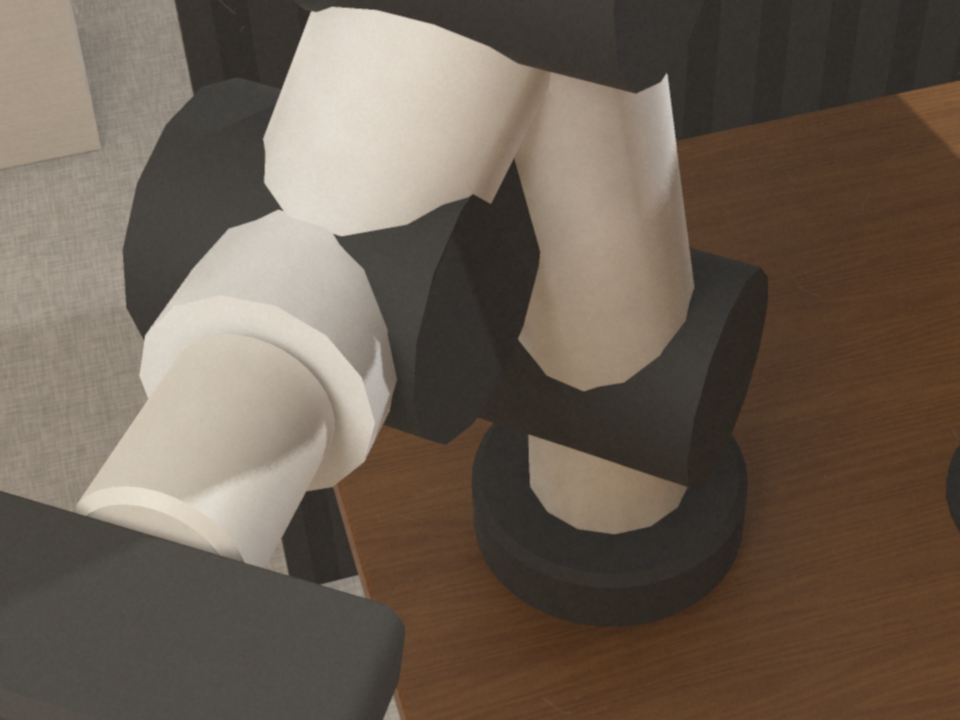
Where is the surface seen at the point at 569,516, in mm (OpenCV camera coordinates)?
(37, 64, 696)

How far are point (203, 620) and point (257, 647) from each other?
0.047 ft

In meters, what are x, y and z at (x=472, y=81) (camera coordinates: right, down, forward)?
(-0.002, -0.072, 0.438)

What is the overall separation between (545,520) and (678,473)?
3.43 inches

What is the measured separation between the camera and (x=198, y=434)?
418 millimetres

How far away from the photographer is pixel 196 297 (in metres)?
0.45

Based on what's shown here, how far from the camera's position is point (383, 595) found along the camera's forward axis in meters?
0.72

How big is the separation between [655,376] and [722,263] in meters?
0.06

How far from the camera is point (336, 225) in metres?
0.47

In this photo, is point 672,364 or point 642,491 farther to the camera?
point 642,491

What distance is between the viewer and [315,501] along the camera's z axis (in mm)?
1483

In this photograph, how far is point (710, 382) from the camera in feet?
2.03

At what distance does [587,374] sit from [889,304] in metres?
0.27

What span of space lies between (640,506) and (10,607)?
35.0cm

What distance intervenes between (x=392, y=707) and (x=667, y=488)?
837 millimetres

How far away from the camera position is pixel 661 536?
694 millimetres

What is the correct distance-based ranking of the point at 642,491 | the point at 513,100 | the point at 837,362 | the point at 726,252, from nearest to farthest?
the point at 513,100 → the point at 642,491 → the point at 837,362 → the point at 726,252

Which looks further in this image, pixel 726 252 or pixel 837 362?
pixel 726 252

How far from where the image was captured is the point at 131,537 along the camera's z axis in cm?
40.0

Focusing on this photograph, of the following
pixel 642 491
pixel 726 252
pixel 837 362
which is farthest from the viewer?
pixel 726 252

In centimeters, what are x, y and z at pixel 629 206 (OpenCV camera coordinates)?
(4.6, -4.7, 52.4)

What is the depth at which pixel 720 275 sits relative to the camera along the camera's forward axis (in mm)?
626

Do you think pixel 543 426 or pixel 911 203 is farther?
pixel 911 203
